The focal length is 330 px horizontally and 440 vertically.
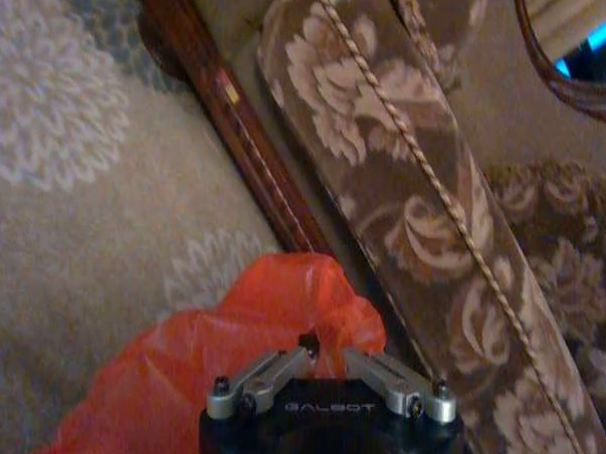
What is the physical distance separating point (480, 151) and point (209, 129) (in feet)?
3.170

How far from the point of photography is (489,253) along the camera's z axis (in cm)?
55.7

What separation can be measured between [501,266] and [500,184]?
2.110 feet

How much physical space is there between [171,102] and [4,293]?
0.445 meters

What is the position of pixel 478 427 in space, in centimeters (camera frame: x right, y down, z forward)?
(33.8, 28.9, 62.1)

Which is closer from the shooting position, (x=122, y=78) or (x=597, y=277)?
(x=122, y=78)

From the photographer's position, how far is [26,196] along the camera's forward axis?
1.569ft

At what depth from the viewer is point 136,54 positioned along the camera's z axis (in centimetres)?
72.6

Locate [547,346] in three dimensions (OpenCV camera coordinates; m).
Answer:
(0.446, 0.163, 0.591)

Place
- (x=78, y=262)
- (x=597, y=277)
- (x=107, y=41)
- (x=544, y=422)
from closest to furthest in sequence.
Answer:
(x=78, y=262) < (x=544, y=422) < (x=107, y=41) < (x=597, y=277)

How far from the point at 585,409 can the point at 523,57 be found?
3.177 feet

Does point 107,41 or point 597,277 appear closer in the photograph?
point 107,41

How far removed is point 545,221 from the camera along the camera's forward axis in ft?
3.440

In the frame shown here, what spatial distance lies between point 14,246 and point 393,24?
61.8 cm

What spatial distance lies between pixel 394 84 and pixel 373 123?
55 mm

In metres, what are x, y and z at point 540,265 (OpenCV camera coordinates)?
(0.775, 0.095, 1.062)

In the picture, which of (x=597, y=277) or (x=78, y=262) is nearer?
(x=78, y=262)

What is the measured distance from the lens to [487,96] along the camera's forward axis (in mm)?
1192

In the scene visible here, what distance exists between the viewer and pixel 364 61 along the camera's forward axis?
0.518m

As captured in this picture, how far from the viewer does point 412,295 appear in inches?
23.32

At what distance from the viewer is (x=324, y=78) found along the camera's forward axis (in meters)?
0.534

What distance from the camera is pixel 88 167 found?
562mm

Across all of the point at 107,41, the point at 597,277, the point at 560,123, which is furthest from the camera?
the point at 560,123
